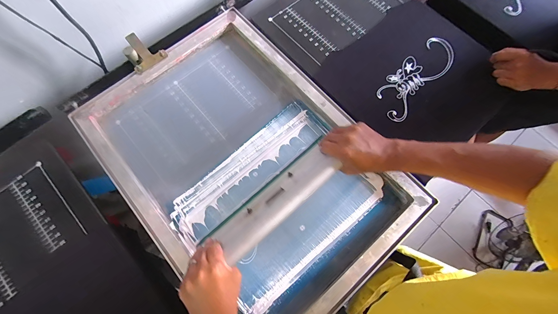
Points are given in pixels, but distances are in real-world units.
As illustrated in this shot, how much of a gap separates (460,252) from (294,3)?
54.81 inches

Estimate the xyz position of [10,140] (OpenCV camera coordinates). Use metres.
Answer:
(-0.610, -0.037, 0.541)

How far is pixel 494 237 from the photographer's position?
3.753 feet

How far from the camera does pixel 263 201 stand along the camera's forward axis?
0.448m

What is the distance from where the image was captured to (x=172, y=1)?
24.41 inches

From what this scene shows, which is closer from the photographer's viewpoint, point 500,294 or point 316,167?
point 500,294

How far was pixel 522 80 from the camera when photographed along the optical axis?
0.551 meters

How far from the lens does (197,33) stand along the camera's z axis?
1.914 ft

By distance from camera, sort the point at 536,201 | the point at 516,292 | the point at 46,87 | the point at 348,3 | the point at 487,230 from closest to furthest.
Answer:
the point at 516,292 → the point at 536,201 → the point at 46,87 → the point at 348,3 → the point at 487,230

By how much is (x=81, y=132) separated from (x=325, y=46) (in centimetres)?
60.3

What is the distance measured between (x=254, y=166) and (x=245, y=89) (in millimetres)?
195

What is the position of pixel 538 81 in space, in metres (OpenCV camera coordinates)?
(0.590, -0.172, 0.542)

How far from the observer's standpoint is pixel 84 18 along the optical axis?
50.2cm

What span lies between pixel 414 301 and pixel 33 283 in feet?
2.215

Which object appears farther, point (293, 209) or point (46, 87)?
point (46, 87)

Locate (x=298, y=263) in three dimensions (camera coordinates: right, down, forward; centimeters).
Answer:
(3.8, 20.8, 46.6)

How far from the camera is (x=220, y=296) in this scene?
34.6 cm

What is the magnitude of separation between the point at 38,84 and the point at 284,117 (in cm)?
59.2

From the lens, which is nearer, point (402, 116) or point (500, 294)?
point (500, 294)

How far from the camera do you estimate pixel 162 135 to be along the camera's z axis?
0.540m

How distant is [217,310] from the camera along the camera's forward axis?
1.114ft

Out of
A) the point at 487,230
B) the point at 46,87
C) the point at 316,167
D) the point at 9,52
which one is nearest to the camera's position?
the point at 316,167

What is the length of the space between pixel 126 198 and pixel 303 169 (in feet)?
1.170
